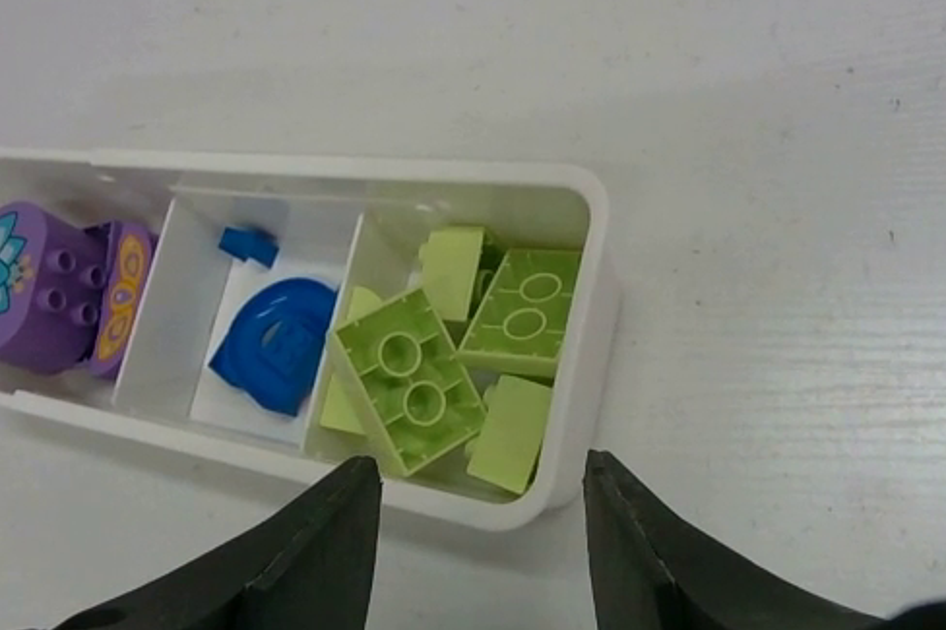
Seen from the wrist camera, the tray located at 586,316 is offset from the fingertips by 2.5 centimeters to the right.
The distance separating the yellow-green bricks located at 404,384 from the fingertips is 7.9 centimeters.
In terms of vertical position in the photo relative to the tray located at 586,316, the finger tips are further down.
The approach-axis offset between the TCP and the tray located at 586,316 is 5.4 centimeters.
